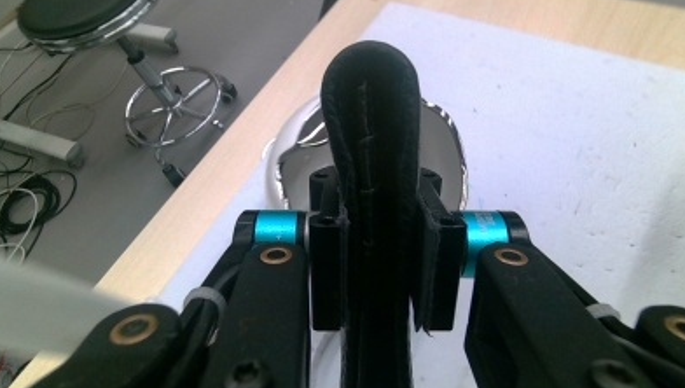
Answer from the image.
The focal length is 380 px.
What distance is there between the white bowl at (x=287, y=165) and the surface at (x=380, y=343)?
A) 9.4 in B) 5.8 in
B
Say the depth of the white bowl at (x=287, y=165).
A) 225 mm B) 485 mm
A
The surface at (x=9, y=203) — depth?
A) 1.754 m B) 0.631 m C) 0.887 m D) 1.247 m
D
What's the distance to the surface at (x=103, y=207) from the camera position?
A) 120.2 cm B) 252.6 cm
A
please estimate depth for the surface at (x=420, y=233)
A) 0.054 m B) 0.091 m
B
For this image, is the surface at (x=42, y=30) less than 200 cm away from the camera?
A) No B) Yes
B
